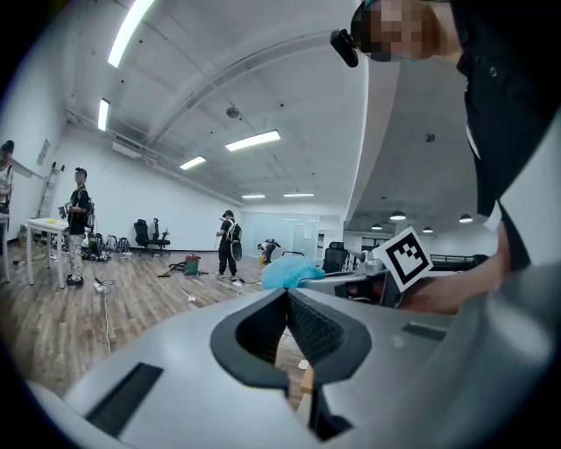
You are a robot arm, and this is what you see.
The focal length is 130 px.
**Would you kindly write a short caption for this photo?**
Gripper's view of people in a spacious white room

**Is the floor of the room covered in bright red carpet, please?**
No, the floor has a wood-plank look.

**Camera distance of the spot @ (287, 274)? In centimeters, please. Format: JSON**
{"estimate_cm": 21}

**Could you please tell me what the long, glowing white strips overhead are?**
Ceiling lights

